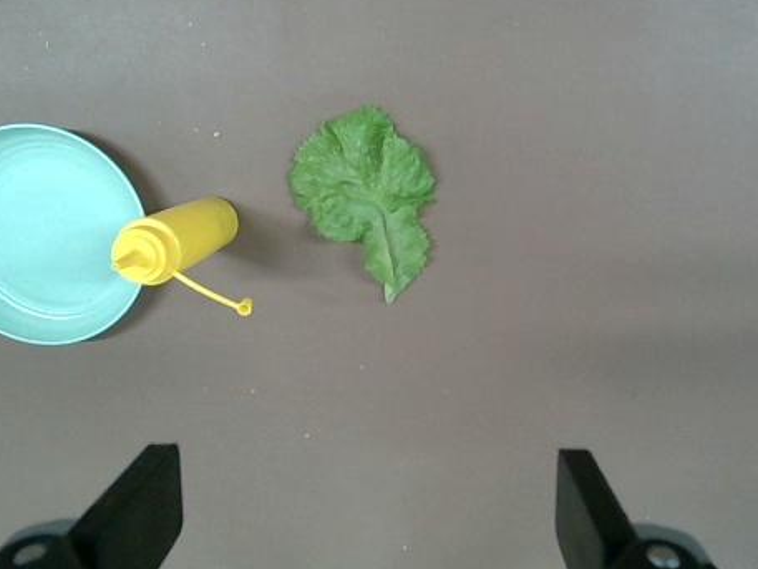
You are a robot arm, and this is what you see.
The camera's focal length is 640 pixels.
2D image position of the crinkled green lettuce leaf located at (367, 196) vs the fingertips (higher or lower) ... higher
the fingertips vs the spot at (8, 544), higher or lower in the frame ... higher
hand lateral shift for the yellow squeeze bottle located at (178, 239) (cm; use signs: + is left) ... 15.2
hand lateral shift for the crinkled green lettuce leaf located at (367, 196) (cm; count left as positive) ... 2.8
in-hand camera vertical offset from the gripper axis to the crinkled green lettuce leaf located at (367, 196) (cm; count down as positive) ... -4.2
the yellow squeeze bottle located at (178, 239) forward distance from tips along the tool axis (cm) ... 28.6
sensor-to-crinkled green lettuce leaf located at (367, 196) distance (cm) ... 55.8
